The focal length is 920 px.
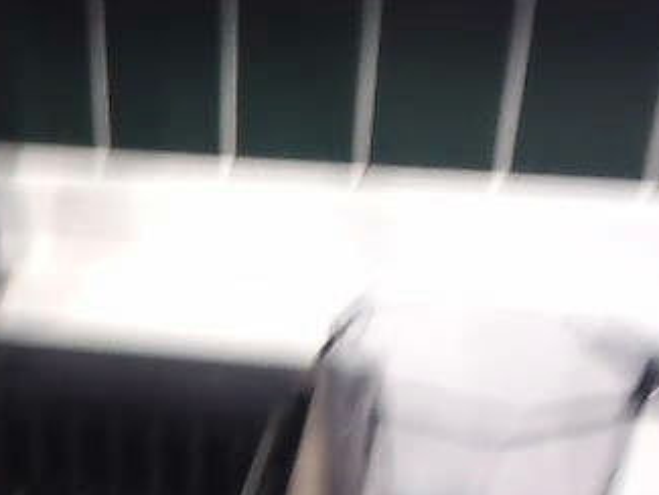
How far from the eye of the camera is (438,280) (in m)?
0.54

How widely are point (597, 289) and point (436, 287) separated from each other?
86mm

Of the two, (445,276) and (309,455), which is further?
(445,276)

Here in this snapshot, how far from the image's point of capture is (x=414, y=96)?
52.4 cm

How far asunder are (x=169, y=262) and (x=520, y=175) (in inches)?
8.21

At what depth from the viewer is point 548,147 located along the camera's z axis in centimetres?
52.7

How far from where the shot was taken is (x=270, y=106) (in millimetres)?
533

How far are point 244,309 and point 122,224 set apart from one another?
103 millimetres

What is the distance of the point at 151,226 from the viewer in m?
0.55

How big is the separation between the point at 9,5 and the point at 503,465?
422mm

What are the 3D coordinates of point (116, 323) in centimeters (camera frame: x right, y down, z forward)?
(-11.4, 4.0, 48.4)

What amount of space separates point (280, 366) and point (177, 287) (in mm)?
115

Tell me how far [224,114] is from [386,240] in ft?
0.39

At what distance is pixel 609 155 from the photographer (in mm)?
525

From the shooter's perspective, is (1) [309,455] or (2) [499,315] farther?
(2) [499,315]

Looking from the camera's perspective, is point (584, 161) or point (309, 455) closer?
point (309, 455)

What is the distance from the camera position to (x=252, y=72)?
0.53 m

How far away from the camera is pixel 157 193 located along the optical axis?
0.55 meters

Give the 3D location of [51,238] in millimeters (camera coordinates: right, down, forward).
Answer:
(-173, -7, 563)

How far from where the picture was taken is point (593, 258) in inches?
20.94

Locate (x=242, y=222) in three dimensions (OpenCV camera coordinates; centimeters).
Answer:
(-5.1, -1.5, 54.6)
